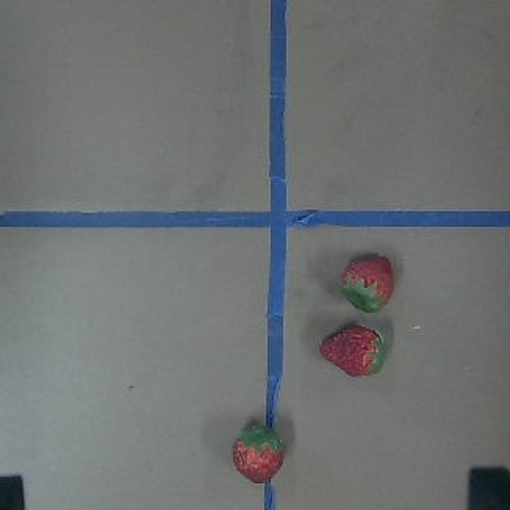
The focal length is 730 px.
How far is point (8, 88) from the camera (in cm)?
45.2
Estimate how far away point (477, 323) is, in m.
0.463
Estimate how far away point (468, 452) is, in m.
0.469
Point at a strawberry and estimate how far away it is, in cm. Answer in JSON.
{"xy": [258, 451], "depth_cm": 44.2}
